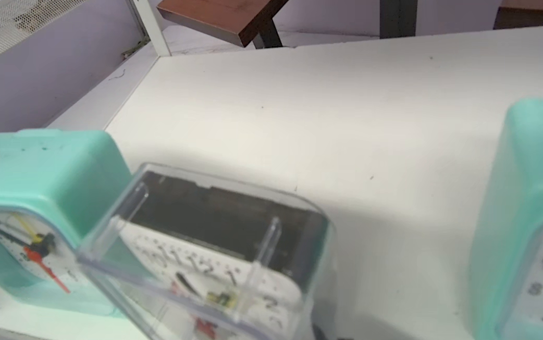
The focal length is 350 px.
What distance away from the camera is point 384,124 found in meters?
0.17

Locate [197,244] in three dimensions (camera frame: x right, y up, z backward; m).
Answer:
(-0.018, -0.016, -0.083)

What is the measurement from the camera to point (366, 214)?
0.470 ft

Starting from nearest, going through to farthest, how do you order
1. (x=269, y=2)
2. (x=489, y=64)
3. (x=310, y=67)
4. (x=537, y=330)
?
(x=537, y=330)
(x=489, y=64)
(x=310, y=67)
(x=269, y=2)

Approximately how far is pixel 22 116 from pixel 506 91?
70.9cm

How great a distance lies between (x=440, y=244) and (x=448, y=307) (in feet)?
0.07

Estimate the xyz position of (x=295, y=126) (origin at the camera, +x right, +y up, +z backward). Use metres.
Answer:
(0.013, 0.022, -0.188)

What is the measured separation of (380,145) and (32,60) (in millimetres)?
667

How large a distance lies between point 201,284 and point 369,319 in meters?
0.06

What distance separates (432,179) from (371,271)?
1.91 inches

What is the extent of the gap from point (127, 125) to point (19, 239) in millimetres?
117

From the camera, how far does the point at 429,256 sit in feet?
0.41

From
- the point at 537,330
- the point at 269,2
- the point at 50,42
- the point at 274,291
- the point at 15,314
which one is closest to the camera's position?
the point at 274,291

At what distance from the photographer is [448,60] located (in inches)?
7.80

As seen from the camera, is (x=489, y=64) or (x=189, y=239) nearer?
(x=189, y=239)

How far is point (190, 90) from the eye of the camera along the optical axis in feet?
0.77

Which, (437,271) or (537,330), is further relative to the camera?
(437,271)

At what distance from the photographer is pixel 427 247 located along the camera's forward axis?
129 mm

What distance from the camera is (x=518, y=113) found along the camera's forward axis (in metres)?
0.08

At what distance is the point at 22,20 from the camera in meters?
0.47

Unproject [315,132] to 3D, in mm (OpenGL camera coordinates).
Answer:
(23, 18, -182)

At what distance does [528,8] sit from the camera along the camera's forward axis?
215mm

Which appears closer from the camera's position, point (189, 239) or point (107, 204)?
point (189, 239)
